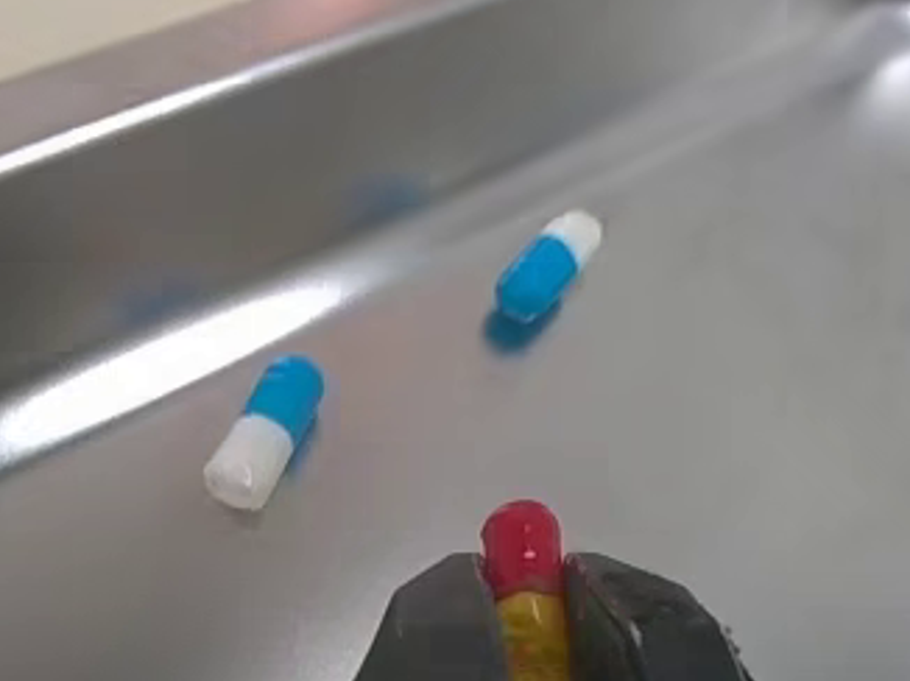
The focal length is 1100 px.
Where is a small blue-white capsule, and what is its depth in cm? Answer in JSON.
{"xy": [247, 470], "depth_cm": 12.4}
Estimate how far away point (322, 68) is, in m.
0.130
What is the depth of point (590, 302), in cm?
15.2
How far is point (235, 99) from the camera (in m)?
0.124
